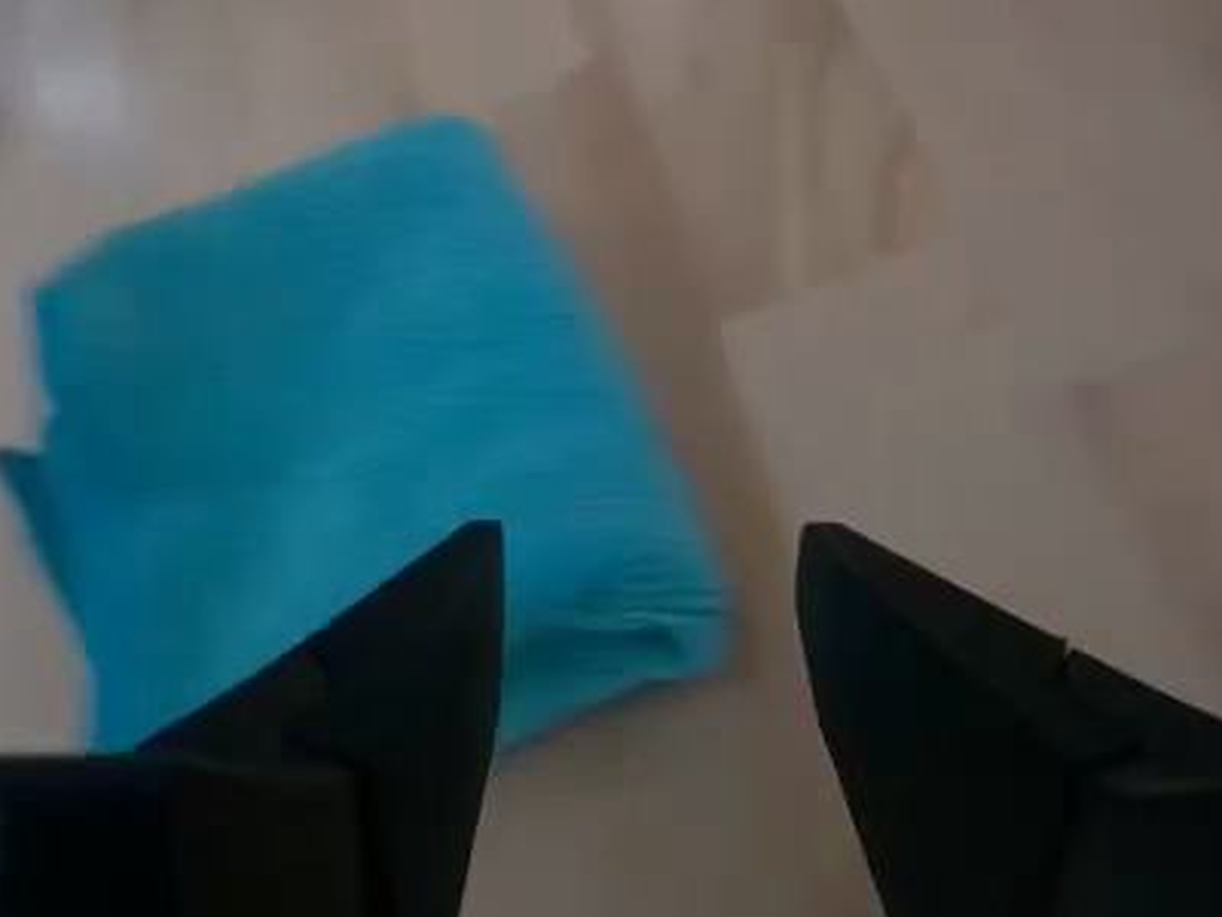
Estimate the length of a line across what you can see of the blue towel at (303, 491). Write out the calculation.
Real size ≈ 10.7 cm
Endpoints: (57, 584), (626, 371)
Size in pixels = √((626 − 57)² + (584 − 371)²) = 608 px
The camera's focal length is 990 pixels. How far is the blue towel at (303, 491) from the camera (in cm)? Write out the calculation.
Depth = focal length × real size ÷ size in pixels = 990 × 10.7 ÷ 608 = 17.4 cm
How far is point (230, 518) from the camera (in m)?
0.170
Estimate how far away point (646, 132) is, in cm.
21.6
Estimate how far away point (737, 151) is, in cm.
20.4
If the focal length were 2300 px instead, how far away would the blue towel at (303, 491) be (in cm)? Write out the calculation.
Depth = focal length × real size ÷ size in pixels = 2300 × 10.7 ÷ 608 = 40.5 cm
